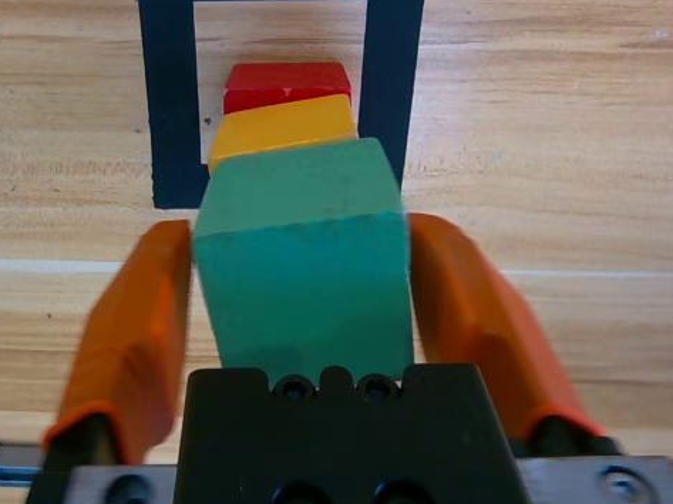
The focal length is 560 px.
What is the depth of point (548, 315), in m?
0.252
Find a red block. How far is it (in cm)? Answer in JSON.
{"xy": [259, 84], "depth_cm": 17.8}
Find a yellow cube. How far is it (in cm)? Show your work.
Position in the image: (316, 120)
Edges: (214, 144), (350, 111)
Span in pixels = √((350 − 214)² + (144 − 111)²) = 140 px
Real span ≈ 3.9 cm
Depth = focal length × real span / span in pixels = 560 × 3.9 / 140 = 15.6 cm
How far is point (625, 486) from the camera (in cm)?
6.9
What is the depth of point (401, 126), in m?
0.218
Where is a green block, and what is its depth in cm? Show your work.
Position in the image: (300, 244)
Edges: (200, 274), (408, 255)
Span in pixels = √((408 − 200)² + (274 − 255)²) = 209 px
Real span ≈ 4.1 cm
Depth = focal length × real span / span in pixels = 560 × 4.1 / 209 = 11.0 cm
